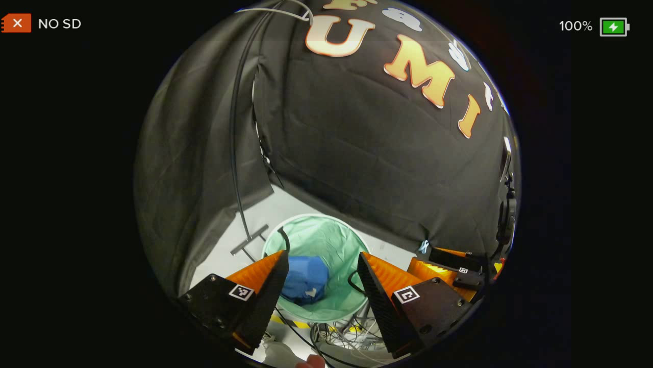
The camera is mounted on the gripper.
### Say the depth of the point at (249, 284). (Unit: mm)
78 millimetres

